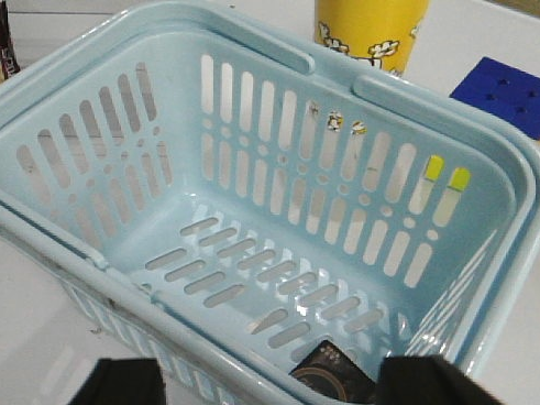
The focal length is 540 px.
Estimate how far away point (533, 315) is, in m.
0.467
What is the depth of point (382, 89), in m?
0.350
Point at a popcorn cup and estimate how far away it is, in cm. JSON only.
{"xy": [375, 32], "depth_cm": 48.4}
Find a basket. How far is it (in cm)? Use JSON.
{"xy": [241, 197], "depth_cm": 50.1}
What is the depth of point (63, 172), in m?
0.400
